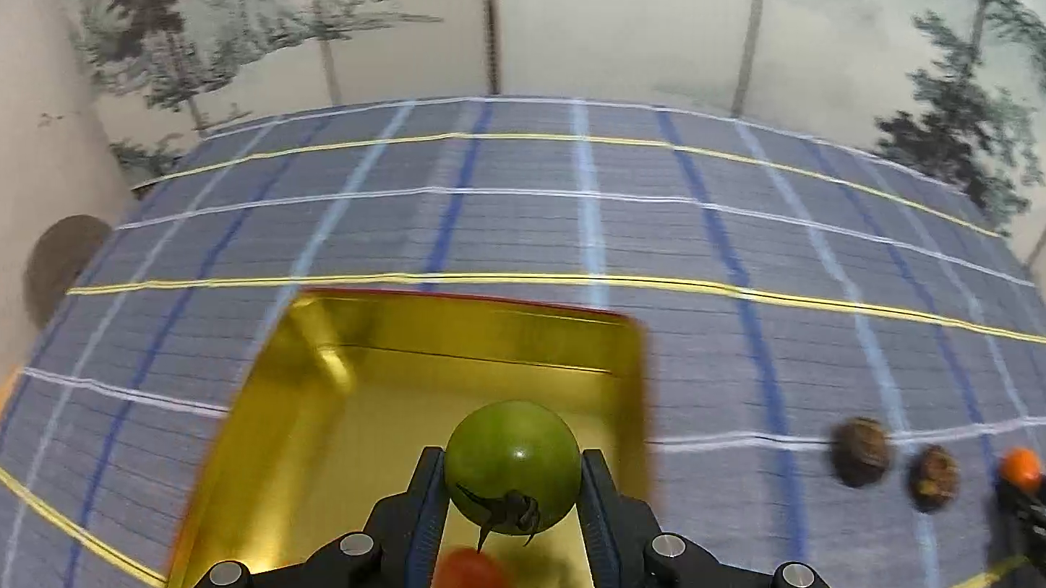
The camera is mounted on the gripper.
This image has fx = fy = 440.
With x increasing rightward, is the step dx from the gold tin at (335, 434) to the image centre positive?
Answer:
yes
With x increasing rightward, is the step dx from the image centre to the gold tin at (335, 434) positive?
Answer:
no
